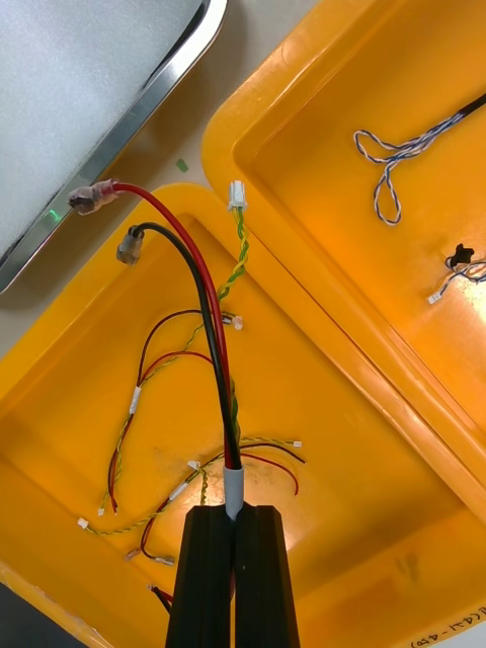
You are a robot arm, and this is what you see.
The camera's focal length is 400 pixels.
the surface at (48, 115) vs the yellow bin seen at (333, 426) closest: surface at (48, 115)
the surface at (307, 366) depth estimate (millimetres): 283
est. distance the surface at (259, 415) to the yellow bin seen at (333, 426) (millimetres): 56
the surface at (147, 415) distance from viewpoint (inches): 12.1
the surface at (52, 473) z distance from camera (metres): 0.332
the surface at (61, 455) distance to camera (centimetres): 32.6
